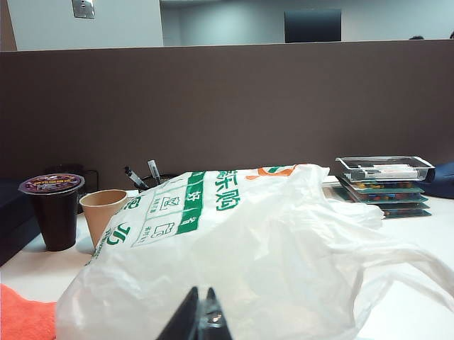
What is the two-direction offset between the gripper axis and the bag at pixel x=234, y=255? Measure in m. right by 0.009, then down by 0.128
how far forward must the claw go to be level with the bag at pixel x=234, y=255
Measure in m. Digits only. 0.152
